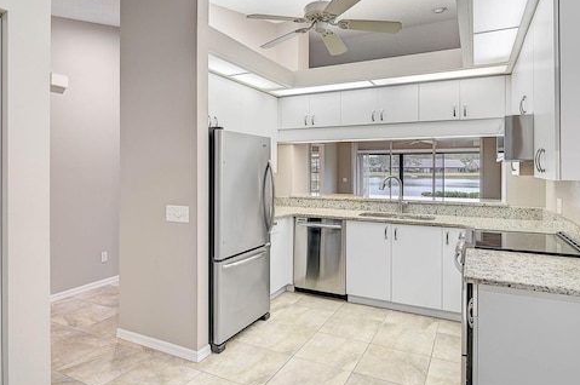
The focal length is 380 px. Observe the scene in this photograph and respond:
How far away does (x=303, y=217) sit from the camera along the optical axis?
409 cm

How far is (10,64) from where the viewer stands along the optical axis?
5.37ft

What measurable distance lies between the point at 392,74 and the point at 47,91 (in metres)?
2.96

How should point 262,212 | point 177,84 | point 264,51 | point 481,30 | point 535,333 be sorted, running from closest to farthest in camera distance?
point 535,333, point 481,30, point 177,84, point 262,212, point 264,51

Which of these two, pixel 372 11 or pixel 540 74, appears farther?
pixel 372 11

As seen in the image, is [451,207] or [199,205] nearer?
[199,205]

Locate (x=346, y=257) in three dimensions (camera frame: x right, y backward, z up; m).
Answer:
(0.59, -3.89, -0.66)

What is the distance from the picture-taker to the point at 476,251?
7.43 feet

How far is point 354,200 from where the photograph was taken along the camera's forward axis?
4.37 m

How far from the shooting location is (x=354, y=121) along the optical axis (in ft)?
13.7

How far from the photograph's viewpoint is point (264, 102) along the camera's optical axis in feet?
14.2

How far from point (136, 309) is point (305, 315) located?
58.7 inches

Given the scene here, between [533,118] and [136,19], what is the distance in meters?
2.94

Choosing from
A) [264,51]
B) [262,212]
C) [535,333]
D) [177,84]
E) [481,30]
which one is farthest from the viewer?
[264,51]

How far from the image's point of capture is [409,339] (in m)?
3.10

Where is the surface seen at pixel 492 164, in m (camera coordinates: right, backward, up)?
(2.05, -3.77, 0.29)

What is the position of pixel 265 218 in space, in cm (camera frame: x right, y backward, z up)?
(-22, -342, -23)

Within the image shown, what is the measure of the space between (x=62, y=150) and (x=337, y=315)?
334cm

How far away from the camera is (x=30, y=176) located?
1.75 metres

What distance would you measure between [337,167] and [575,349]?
3184 mm

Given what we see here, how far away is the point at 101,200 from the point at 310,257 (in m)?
2.54

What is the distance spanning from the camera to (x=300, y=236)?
4.12 m

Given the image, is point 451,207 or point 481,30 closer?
point 481,30
